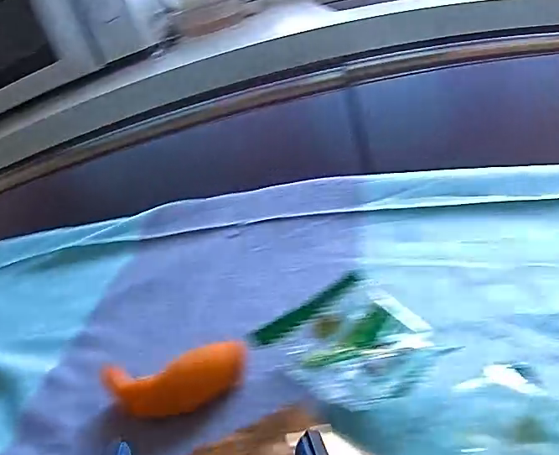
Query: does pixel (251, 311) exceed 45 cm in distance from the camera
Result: no
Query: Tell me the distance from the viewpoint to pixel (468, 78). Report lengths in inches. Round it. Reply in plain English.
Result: The depth of pixel (468, 78) is 24 in.
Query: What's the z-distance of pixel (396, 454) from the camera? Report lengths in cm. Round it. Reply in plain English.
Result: From where the picture was taken, pixel (396, 454) is about 18 cm away.
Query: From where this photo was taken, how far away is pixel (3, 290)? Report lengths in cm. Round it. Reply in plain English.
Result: Measured from the camera, pixel (3, 290) is 39 cm away.
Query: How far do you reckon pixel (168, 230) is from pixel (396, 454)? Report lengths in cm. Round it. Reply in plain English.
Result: Pixel (396, 454) lies at a distance from pixel (168, 230) of about 26 cm.
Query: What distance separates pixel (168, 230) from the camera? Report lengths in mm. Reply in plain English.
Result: From the lens, pixel (168, 230) is about 383 mm away.
